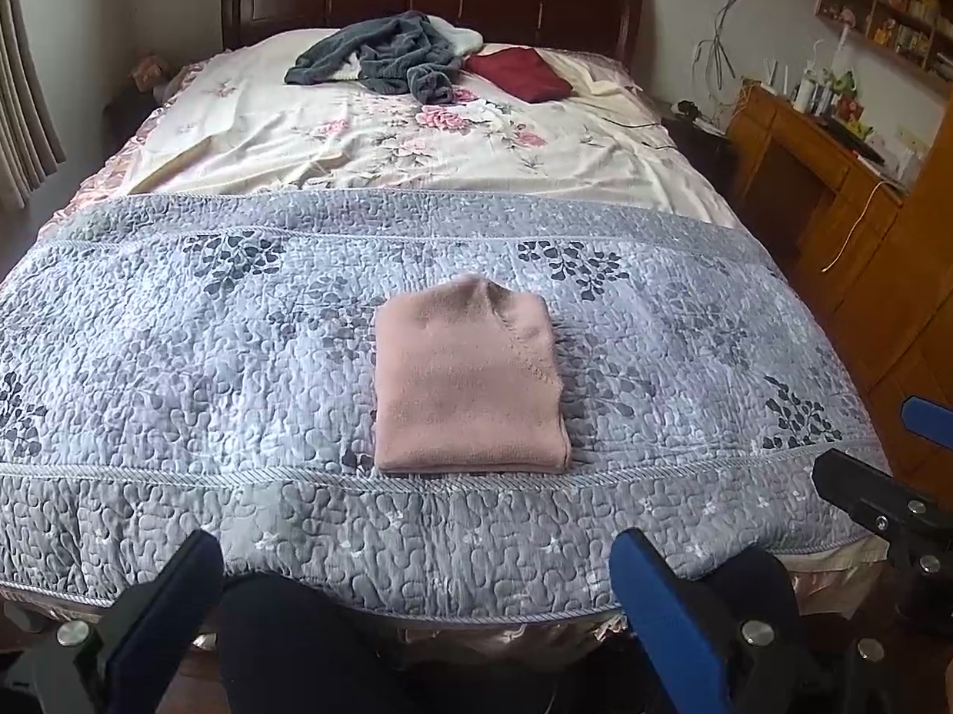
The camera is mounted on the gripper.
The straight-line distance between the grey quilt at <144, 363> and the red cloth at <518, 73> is 1.512 m.
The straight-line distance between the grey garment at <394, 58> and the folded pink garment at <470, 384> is 1.299 m.
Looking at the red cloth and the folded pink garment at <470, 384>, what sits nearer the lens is the folded pink garment.
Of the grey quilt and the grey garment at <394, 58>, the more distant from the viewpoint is the grey garment.
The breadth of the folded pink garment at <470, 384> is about 0.227 m.
